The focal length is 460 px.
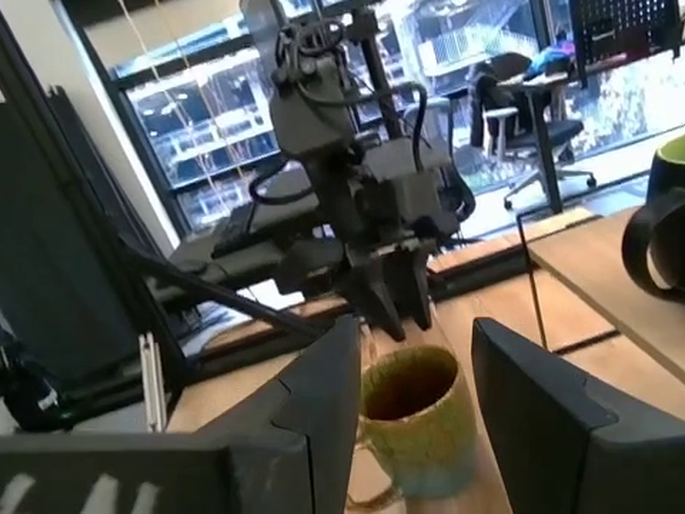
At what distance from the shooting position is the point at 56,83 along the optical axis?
10.710 feet

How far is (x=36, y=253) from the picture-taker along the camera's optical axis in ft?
9.553

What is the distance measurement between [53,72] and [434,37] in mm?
2672

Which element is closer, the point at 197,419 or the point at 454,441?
the point at 454,441

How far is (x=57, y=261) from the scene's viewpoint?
299.4 centimetres

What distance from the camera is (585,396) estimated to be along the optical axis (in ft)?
0.213

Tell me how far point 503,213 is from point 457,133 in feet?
2.500

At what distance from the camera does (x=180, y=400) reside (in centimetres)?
74.2

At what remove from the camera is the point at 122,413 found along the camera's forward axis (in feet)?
2.511

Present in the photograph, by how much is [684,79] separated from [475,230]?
6.536 feet

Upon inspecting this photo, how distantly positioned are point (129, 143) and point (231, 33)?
110.0cm

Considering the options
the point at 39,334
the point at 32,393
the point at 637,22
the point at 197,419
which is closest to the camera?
the point at 197,419

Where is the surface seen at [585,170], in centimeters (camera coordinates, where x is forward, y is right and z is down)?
(341.1, 188.3, -66.8)

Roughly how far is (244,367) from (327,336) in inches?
28.08

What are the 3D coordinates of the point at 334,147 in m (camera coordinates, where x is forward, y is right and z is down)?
(0.362, -0.005, -0.085)

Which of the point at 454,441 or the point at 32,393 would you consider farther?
the point at 32,393

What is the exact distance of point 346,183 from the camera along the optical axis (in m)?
0.405

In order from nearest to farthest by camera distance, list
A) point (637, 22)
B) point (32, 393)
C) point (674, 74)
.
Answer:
point (32, 393), point (637, 22), point (674, 74)

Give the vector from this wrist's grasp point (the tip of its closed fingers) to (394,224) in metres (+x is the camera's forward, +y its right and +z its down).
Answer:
(0.280, 0.026, -0.046)

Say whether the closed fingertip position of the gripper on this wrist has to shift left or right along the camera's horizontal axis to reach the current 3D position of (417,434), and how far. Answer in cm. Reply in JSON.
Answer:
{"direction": "right", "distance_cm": 4.0}

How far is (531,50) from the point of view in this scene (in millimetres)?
3398

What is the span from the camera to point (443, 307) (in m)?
0.725

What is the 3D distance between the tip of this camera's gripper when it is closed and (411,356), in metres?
0.342

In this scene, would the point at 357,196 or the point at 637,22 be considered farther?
the point at 637,22

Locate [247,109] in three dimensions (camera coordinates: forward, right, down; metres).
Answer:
(3.523, -0.705, -1.111)

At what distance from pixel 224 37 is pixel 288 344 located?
3.173 metres

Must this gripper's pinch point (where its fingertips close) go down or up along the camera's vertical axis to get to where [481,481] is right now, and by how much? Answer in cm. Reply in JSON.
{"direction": "down", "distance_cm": 18.8}
